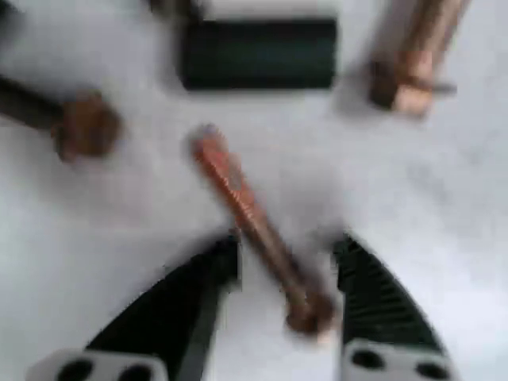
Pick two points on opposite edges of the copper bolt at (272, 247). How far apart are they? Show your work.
Physical size ≈ 8.1 cm
Edge pixels: (202, 127), (321, 332)
Size in pixels = √((321 − 202)² + (332 − 127)²) = 237 px
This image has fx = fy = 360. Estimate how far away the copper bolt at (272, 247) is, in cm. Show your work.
Depth = focal length × physical size / size in pixels = 360 × 8.1 / 237 = 12.3 cm
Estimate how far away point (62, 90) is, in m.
0.104
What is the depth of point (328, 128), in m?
0.102
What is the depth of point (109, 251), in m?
0.131
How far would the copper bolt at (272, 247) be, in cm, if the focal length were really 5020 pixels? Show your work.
Depth = focal length × physical size / size in pixels = 5020 × 8.1 / 237 = 171.6 cm
